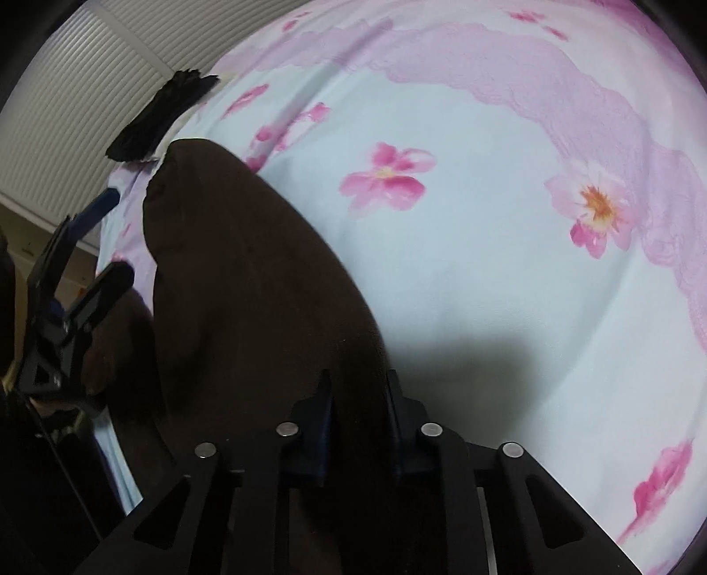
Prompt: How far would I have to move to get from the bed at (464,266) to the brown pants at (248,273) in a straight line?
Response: 12.3 cm

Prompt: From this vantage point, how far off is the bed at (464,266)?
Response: 12.1 cm

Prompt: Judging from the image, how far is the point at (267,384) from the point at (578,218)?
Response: 19.5 cm

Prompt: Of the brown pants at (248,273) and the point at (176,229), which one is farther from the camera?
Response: the point at (176,229)

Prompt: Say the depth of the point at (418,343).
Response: 12.7 cm

